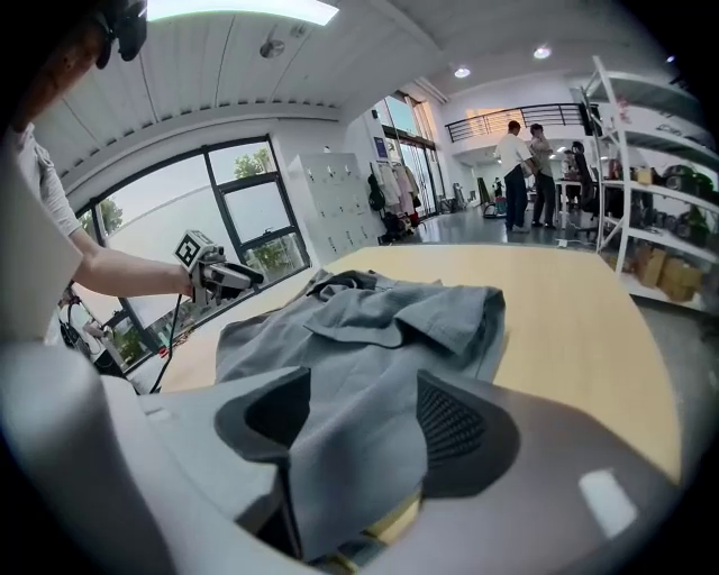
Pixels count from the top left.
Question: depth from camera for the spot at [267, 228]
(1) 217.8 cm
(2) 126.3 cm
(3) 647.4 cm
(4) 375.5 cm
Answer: (1) 217.8 cm

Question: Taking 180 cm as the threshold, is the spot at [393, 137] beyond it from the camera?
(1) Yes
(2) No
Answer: (1) Yes

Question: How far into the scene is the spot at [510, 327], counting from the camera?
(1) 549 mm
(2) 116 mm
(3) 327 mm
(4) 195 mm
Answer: (4) 195 mm

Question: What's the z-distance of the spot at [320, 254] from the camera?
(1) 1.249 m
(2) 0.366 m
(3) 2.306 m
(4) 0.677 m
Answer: (3) 2.306 m

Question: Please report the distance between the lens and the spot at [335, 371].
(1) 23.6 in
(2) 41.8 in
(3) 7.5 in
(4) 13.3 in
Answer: (3) 7.5 in

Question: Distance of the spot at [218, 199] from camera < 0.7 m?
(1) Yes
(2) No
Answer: (2) No

